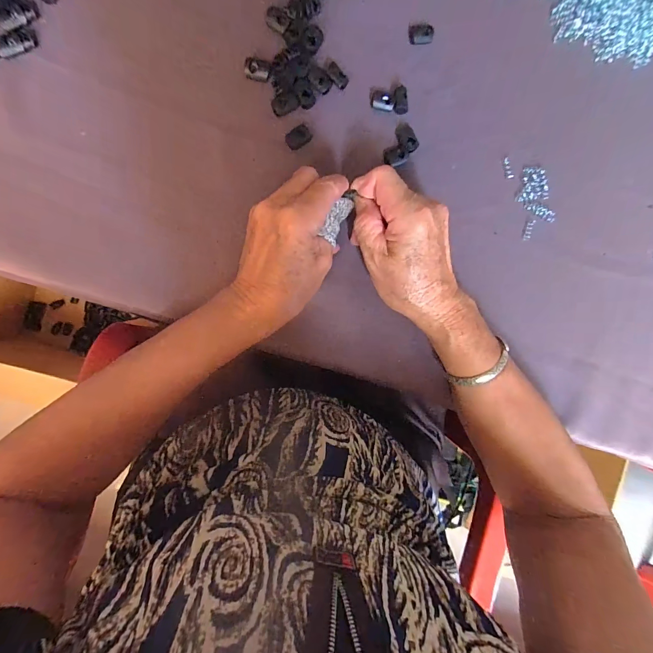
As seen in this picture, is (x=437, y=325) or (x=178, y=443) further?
(x=178, y=443)

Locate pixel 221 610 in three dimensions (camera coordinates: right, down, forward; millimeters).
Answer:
(-51, 137, 163)

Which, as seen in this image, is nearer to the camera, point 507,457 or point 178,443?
point 507,457

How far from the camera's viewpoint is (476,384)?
273mm

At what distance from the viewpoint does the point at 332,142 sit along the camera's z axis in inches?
11.81

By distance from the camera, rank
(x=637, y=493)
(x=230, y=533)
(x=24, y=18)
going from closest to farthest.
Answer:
(x=230, y=533) → (x=24, y=18) → (x=637, y=493)

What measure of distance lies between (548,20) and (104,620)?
570 mm

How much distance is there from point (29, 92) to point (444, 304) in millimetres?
360

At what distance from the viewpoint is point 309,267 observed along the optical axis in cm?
24.4

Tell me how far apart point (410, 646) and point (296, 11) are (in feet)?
1.480

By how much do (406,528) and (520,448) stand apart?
0.112 m

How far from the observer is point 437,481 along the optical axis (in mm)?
406

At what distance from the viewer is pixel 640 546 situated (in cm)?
106.5

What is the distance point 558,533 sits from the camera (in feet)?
0.851

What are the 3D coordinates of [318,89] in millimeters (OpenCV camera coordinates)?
(-7, -205, 293)

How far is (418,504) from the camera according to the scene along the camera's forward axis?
0.302 meters

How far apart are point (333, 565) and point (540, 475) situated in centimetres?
18.2

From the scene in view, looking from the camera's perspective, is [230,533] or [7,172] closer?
[230,533]

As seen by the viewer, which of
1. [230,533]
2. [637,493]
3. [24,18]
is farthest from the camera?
[637,493]

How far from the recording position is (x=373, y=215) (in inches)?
10.24

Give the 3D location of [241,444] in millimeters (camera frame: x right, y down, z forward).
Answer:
(-73, 101, 291)

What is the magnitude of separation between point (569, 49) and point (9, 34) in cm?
49.0

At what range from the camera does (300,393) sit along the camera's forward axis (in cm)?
34.3
